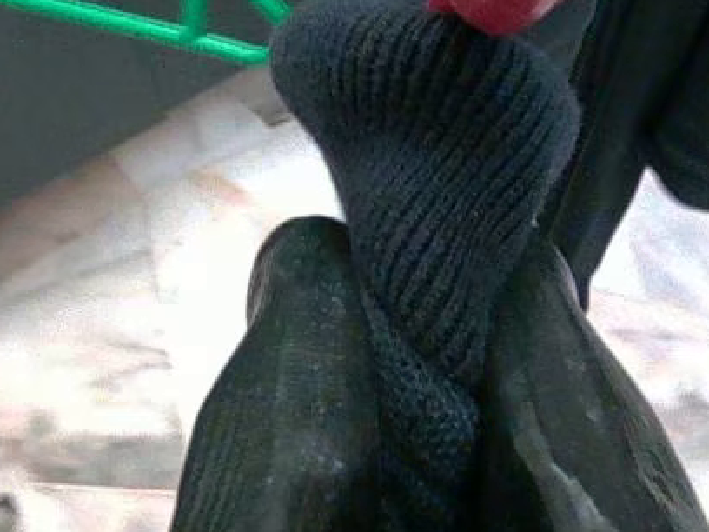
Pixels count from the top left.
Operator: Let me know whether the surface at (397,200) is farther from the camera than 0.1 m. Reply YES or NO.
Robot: NO
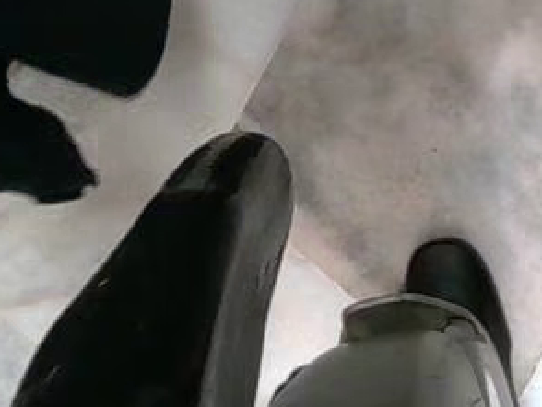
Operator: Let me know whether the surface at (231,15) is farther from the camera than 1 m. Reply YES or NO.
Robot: NO
